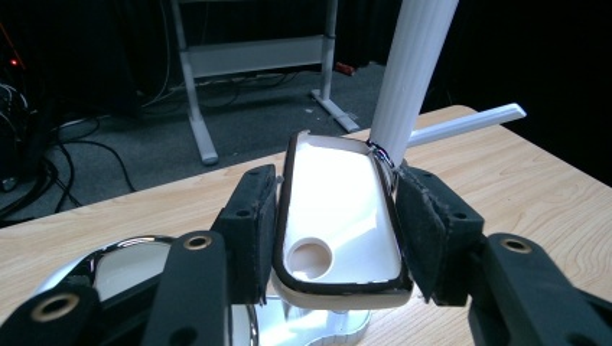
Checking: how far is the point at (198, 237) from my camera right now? 0.2 feet
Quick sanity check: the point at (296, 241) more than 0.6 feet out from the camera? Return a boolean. false
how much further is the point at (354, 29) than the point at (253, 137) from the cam 1.9 feet
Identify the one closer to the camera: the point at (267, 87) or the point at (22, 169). the point at (22, 169)
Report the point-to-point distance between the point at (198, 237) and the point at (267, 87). 6.8 feet
